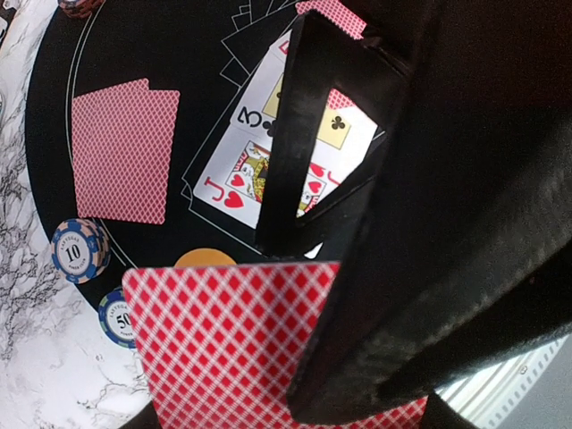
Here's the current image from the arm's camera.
[INFO] extra camera distance pixel [190, 26] compared to pixel [197, 380] (inches): 4.8
[INFO] pixel [41, 127] or pixel [503, 384] farther away: pixel [503, 384]
[INFO] larger camera distance pixel [43, 249] or pixel [489, 377]: pixel [489, 377]
